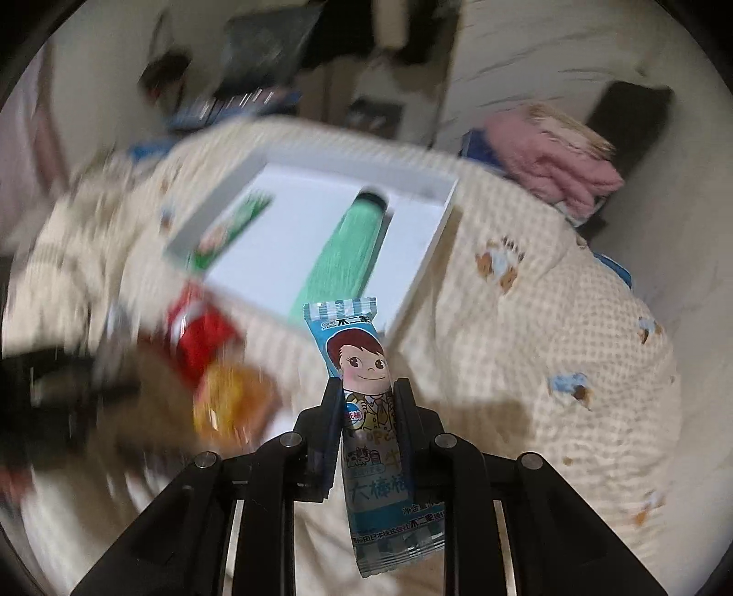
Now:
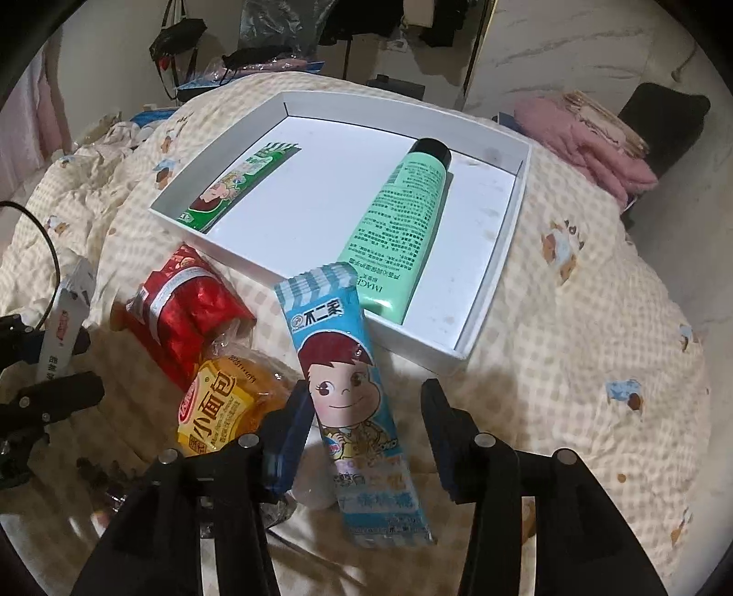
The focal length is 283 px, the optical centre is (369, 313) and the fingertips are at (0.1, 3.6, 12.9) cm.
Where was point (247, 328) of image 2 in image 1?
[239, 349]
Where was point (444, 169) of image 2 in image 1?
[381, 211]
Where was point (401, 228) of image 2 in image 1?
[343, 264]
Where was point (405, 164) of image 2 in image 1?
[349, 213]
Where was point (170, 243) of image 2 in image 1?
[179, 282]
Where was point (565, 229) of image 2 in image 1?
[502, 246]
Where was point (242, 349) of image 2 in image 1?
[236, 364]
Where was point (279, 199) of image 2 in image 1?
[260, 244]
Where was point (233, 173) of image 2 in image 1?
[224, 220]
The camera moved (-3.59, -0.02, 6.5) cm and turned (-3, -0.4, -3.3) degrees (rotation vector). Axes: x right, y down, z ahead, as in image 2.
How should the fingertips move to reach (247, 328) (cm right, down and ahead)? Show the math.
Same point in image 1: (239, 349)
Lens distortion: small
Without the rotation = (239, 349) rotated by (3, 0.4, 3.3) degrees = (241, 327)
Parallax in x = 241 - 247 = -6 px, too small to triangulate
Estimated depth ≈ 16.2 cm
Right of the camera ≈ -7.5 cm
Down from the camera ≈ 0.9 cm
From the fingertips = (right, down, depth) - fingertips = (-7.5, 0.9, 16.2) - (0.1, 3.6, 12.9) = (-7.6, -2.7, 3.3) cm
Between the fingers? no
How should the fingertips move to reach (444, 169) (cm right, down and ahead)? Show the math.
Same point in image 1: (381, 211)
Lens distortion: too large to triangulate
Estimated depth ≈ 17.5 cm
Right of the camera ≈ 5.2 cm
Down from the camera ≈ -10.1 cm
From the fingertips = (right, down, depth) - fingertips = (5.2, -10.1, 17.5) - (0.1, 3.6, 12.9) = (5.1, -13.7, 4.6) cm
Between the fingers? no
